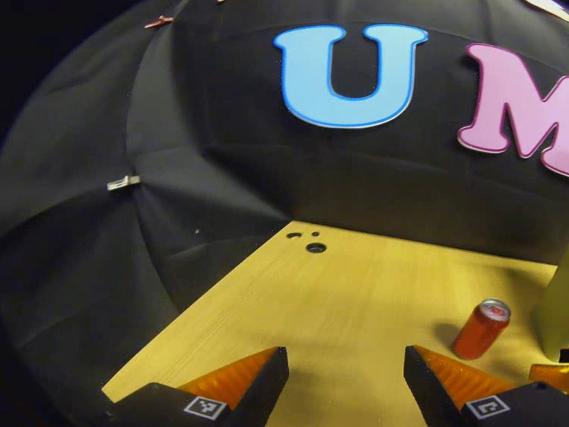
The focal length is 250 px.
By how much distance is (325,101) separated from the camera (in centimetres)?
49.7

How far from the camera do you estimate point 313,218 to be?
27.60 inches

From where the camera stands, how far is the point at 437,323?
0.326 meters

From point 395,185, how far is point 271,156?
328 mm

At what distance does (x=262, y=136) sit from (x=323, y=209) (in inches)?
11.09

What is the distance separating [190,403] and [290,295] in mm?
398

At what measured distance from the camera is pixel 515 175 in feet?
1.180

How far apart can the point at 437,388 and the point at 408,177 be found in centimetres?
52.5

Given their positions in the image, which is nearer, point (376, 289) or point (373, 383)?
point (373, 383)

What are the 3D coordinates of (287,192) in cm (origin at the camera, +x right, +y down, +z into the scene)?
(0.8, -6.8, 68.3)

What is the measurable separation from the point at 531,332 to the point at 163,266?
39.32 inches

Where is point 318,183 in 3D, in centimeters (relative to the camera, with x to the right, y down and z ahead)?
(8.6, -8.9, 62.9)

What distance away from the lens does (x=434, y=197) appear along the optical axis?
1.640 ft

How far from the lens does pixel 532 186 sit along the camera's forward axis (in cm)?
34.0

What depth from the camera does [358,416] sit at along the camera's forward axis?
0.188 meters

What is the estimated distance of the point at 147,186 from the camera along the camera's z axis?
653 millimetres

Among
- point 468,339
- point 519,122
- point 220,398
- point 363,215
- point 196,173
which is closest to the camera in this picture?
point 220,398

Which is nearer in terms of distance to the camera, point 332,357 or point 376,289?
point 332,357

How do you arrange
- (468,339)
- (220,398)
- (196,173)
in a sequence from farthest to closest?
(196,173) > (468,339) > (220,398)

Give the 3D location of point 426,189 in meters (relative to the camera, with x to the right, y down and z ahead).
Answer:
(0.327, -0.075, 0.501)

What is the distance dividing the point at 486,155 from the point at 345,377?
559 millimetres

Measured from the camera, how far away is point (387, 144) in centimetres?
49.1

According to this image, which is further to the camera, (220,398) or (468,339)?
(468,339)
